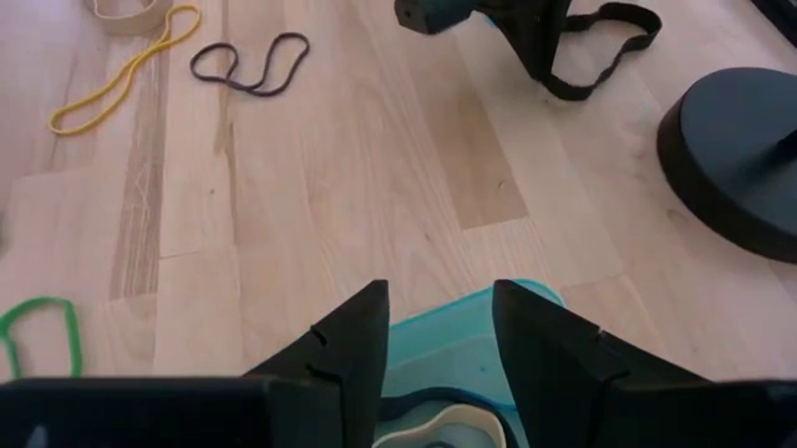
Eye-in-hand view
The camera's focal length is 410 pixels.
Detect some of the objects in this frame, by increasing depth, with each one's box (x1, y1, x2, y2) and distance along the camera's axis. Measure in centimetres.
- beige rubber band: [372, 404, 507, 448], 20.4 cm
- black rubber band: [379, 387, 519, 448], 20.7 cm
- green rubber band: [0, 296, 82, 380], 22.2 cm
- teal plastic container: [377, 280, 564, 447], 22.7 cm
- round black base: [658, 68, 797, 263], 26.7 cm
- yellow rubber band: [49, 5, 202, 136], 31.2 cm
- beige rubber band: [83, 0, 173, 36], 33.2 cm

